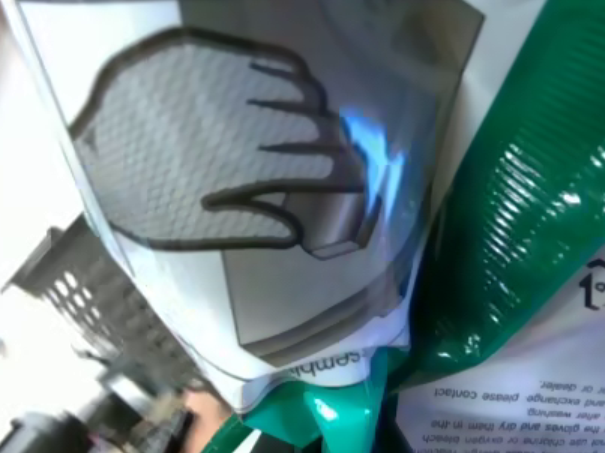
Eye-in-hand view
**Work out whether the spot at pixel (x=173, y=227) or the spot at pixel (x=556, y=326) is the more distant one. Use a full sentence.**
Comparing how far the spot at pixel (x=173, y=227) and the spot at pixel (x=556, y=326) are from the camera, the farther is the spot at pixel (x=556, y=326).

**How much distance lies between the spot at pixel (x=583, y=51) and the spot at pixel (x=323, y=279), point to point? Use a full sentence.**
The 3D distance between the spot at pixel (x=583, y=51) and the spot at pixel (x=323, y=279) comes to 2.1 inches.

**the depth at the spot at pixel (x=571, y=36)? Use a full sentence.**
The scene depth at the spot at pixel (x=571, y=36) is 2.8 inches.

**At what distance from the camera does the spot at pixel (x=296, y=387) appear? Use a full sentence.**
The distance between the lens and the spot at pixel (x=296, y=387) is 3.1 inches.

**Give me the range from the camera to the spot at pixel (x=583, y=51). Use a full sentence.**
Relative to the camera, the spot at pixel (x=583, y=51) sits at a depth of 2.8 inches.

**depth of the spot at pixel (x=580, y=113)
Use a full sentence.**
The image puts the spot at pixel (x=580, y=113) at a depth of 3.0 inches.

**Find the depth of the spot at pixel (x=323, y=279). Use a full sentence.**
The spot at pixel (x=323, y=279) appears at a camera distance of 3.0 inches.

